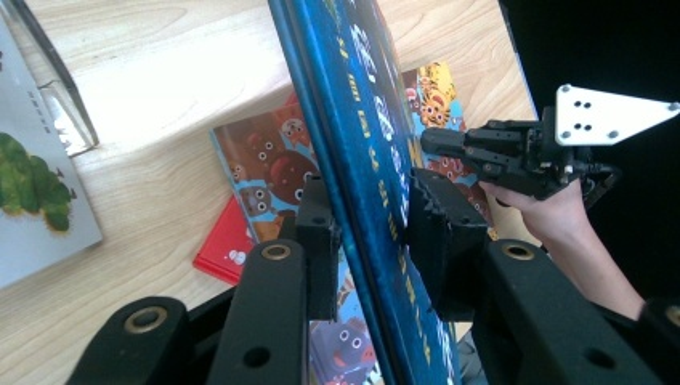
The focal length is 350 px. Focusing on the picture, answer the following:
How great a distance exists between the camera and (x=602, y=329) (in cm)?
5.2

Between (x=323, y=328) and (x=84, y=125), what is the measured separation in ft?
0.752

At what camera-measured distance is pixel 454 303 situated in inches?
3.26

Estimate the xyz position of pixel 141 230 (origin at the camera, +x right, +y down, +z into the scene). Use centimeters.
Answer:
(-13.9, 2.6, 24.3)

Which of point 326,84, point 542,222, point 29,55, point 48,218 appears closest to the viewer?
point 326,84

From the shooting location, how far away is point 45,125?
0.208 m

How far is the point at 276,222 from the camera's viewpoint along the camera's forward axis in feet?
0.897

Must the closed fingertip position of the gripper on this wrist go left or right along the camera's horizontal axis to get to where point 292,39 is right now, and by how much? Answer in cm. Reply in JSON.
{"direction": "left", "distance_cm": 2.0}

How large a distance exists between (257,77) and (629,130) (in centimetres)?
29.7

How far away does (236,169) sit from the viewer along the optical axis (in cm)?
25.8

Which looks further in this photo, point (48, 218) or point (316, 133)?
point (48, 218)

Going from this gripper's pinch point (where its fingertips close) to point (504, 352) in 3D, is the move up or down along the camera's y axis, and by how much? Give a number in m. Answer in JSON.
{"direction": "down", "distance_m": 0.030}

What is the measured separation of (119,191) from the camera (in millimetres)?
238

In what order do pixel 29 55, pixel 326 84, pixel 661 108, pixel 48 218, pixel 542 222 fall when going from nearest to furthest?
1. pixel 326 84
2. pixel 48 218
3. pixel 29 55
4. pixel 661 108
5. pixel 542 222

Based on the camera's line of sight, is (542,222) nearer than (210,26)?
No

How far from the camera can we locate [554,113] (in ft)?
1.000

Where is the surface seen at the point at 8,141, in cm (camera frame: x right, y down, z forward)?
(-16.2, -2.5, 16.9)

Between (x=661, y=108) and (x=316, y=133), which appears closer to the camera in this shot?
(x=316, y=133)

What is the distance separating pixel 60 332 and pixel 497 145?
0.375 metres

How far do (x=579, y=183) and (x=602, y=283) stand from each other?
0.373 feet

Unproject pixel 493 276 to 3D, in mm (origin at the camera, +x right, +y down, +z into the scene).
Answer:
(30, 17, 68)

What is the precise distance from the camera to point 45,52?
0.220m

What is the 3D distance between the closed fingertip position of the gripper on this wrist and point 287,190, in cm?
17.6

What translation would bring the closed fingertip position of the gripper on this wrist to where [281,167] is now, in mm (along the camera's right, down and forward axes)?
(-56, -22, 166)

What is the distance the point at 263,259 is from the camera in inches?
2.77

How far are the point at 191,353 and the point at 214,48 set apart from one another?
0.267 meters

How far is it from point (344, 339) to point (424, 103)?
243mm
